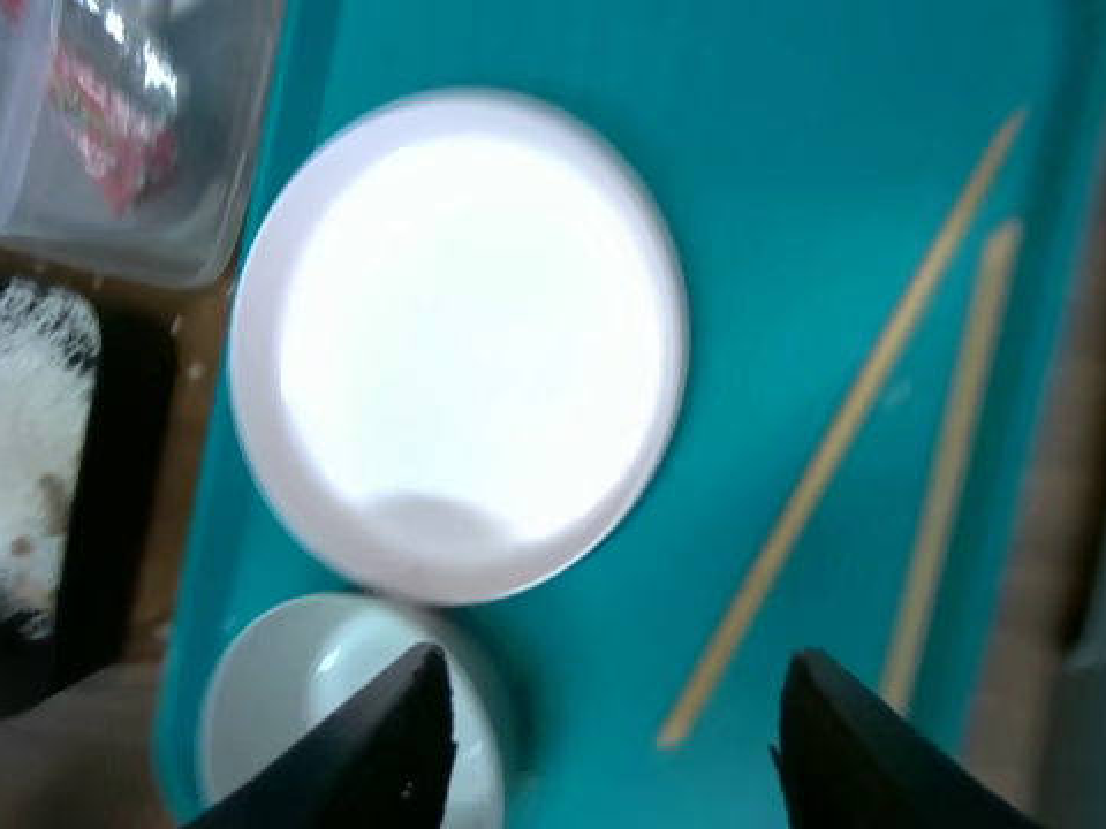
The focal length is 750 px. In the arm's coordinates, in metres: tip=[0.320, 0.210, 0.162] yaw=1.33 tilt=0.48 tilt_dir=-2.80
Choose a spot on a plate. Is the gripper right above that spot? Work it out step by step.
Plate: at (459, 323)
Going straight down, the gripper lands at: (754, 497)
Offset right in the image ≈ -0.105 m
Offset up in the image ≈ 0.061 m
Image right, in the arm's axes = (cos(yaw), sin(yaw)) = (cos(1.33), sin(1.33)) = (0.238, 0.971)
Image up, in the arm's axes = (-sin(yaw), cos(yaw)) = (-0.971, 0.238)
Move = offset right × image right + offset up × image up = -0.105 × (0.238, 0.971) + 0.061 × (-0.971, 0.238) = (-0.084, -0.087) m
New position = tip + move = (0.320, 0.210) + (-0.084, -0.087) = (0.236, 0.123) m
Distance to move = √((-0.084)² + (-0.087)²) = 0.121 m
Lined up (within 0.02 m)? 0.121 ≥ 0.02, so no
